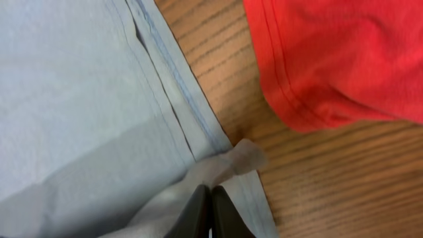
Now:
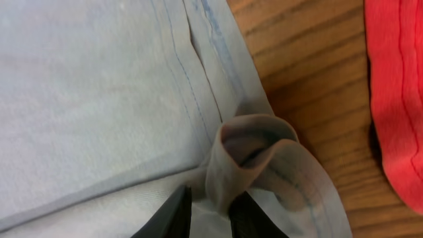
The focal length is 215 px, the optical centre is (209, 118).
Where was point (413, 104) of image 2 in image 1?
[280, 56]
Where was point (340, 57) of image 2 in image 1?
[233, 32]
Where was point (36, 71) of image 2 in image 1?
[36, 70]
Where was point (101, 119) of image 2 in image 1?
[85, 98]
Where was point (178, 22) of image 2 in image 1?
[127, 23]
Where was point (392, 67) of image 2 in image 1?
[264, 34]
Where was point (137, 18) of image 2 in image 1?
[101, 24]
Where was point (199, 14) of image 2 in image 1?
[140, 16]
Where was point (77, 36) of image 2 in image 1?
[62, 41]
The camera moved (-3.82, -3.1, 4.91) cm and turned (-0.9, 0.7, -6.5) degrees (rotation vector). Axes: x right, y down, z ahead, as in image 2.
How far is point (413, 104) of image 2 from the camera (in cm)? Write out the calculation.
Match in image 1: (280, 56)
Lens distortion: small
With the camera's turn undone = (280, 56) rotated by (0.9, -0.7, 6.5) degrees = (284, 61)
Disparity in x = 284 - 413 = -129 px
Pixels from centre = 284 - 209 = 75 px
Depth = (focal length * move right - pixels from centre * move ahead) / disparity = (215 * (-3.82) - 75 * 4.91) / (-129) = (-821.3 - 368.25) / (-129) = -1189.55 / (-129) = 9.2 cm
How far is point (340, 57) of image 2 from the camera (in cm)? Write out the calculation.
Match in image 1: (233, 32)
Lens distortion: small
With the camera's turn undone = (233, 32) rotated by (0.9, -0.7, 6.5) degrees = (240, 31)
Disparity in x = 240 - 340 = -100 px
Pixels from centre = 240 - 209 = 31 px
Depth = (focal length * move right - pixels from centre * move ahead) / disparity = (215 * (-3.82) - 31 * 4.91) / (-100) = (-821.3 - 152.21) / (-100) = -973.51 / (-100) = 9.7 cm
